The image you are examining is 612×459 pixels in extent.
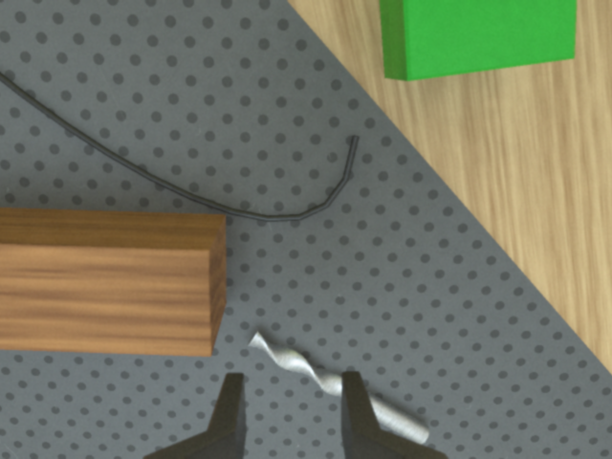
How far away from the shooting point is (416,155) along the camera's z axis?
23.5 centimetres

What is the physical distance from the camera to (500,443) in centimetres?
28.6

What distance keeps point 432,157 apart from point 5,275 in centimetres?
19.0

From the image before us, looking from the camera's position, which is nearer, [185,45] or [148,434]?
[185,45]

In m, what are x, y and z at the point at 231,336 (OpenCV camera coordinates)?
(-0.039, 0.056, 0.262)

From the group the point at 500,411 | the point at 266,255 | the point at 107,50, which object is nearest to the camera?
the point at 107,50

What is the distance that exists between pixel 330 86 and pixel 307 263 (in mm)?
85

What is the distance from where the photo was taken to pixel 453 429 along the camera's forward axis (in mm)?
283

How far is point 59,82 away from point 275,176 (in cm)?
10.5

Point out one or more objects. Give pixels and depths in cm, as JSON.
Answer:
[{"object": "block", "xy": [77, 281], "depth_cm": 19.6}]

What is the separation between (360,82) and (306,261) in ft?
0.29

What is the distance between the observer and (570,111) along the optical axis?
0.23 m

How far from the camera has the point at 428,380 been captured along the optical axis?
272 millimetres

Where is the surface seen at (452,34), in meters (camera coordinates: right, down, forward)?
(0.049, -0.066, 0.173)

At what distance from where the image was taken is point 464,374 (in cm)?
27.2

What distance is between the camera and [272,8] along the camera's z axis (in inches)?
8.41

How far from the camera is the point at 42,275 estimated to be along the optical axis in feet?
0.64

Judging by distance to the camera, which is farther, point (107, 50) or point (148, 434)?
point (148, 434)
